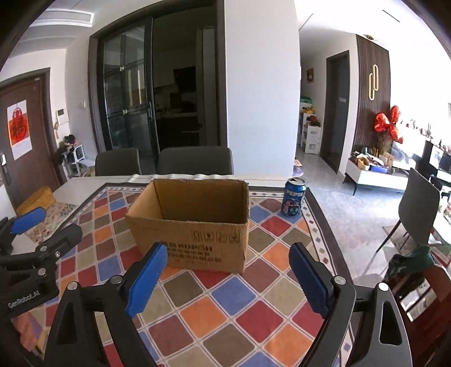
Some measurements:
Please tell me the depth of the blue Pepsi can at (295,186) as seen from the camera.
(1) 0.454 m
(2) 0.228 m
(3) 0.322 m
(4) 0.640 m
(1) 0.454 m
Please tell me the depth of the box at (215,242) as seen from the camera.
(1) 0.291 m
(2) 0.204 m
(1) 0.291 m
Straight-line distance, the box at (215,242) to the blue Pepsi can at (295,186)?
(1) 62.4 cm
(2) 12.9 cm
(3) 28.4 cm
(3) 28.4 cm
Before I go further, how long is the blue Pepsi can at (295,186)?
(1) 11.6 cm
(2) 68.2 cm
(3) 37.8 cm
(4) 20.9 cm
(1) 11.6 cm
